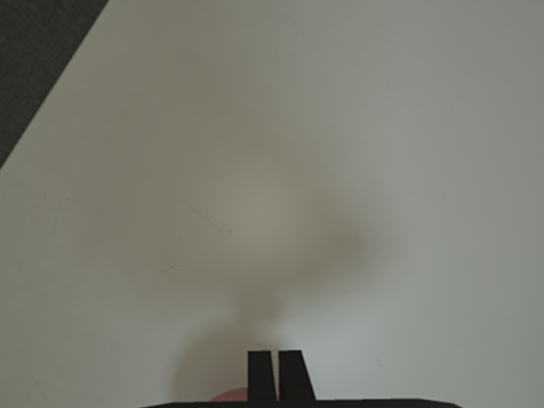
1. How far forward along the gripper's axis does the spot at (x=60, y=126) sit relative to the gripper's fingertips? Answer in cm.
Around 3.8 centimeters forward.
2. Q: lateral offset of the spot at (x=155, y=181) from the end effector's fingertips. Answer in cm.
4.8 centimeters to the left.
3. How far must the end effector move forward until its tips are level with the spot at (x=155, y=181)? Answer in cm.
It's 3.7 centimeters.
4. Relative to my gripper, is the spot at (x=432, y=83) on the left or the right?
I'd say right.
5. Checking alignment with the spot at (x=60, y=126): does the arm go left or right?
For the spot at (x=60, y=126), it's left.
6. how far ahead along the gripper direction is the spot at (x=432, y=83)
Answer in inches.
That'd be 1.3 inches.
